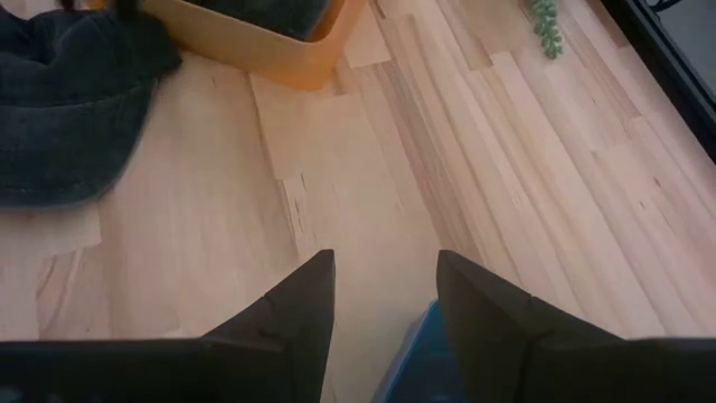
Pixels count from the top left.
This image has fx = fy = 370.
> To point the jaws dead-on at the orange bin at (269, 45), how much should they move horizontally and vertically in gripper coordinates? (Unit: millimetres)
81 millimetres left; 72 millimetres up
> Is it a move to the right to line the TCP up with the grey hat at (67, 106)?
no
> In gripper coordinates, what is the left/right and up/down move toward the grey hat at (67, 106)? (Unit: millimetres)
229 millimetres left; 28 millimetres up
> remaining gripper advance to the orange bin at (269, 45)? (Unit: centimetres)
about 22.5 centimetres
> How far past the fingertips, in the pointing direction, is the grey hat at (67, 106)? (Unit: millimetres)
about 184 millimetres
